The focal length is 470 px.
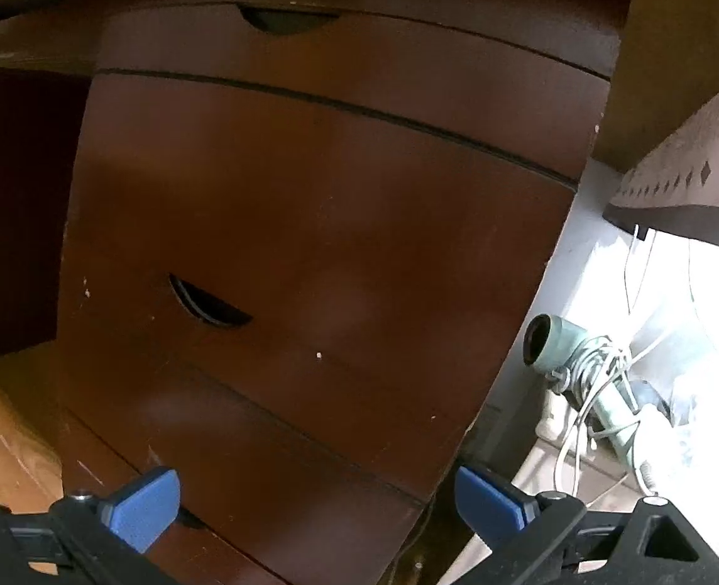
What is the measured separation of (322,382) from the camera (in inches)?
10.49

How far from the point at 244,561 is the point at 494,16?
0.40m

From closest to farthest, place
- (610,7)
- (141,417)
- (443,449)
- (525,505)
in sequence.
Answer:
1. (525,505)
2. (610,7)
3. (443,449)
4. (141,417)

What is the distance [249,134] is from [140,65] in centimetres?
12.2

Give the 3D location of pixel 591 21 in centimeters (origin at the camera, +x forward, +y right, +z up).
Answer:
(17.8, 11.1, 13.4)

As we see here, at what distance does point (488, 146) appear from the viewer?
21.2cm

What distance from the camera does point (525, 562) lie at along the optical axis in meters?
0.06

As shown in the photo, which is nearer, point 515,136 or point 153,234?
point 515,136

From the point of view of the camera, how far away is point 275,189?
0.859 ft

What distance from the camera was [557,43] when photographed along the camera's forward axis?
0.19 m

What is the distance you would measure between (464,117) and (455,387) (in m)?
0.14

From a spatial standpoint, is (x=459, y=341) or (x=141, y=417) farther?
(x=141, y=417)

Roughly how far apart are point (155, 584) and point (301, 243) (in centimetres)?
21.8

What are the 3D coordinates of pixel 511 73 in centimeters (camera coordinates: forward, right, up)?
(20.0, 7.3, 10.6)

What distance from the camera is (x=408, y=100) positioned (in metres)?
0.22

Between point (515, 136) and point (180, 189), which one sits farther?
point (180, 189)

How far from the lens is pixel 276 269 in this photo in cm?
26.9

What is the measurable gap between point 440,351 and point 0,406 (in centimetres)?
82.3

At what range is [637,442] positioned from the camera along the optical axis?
14.71 inches

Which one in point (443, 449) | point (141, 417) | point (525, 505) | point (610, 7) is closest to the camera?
point (525, 505)

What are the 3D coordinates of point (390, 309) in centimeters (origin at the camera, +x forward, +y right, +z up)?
(24.4, 1.6, -0.9)

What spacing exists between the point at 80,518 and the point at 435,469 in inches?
8.13

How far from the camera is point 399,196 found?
0.766 ft
